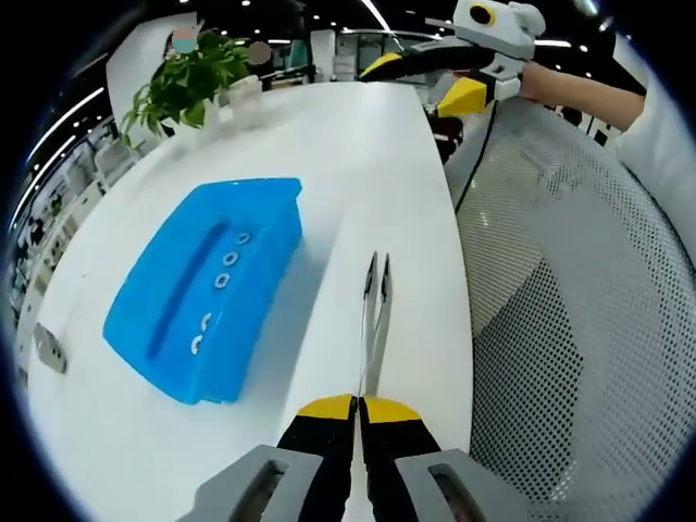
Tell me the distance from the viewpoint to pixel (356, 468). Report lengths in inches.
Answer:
roughly 3.9 inches
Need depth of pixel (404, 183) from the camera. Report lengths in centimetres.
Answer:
roughly 25.2 centimetres
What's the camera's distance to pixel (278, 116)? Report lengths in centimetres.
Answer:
roughly 48.1 centimetres
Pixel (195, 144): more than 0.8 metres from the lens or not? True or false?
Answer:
false
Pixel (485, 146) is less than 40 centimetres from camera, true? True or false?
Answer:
true
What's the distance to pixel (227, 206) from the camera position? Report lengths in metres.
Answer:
roughly 0.186 metres
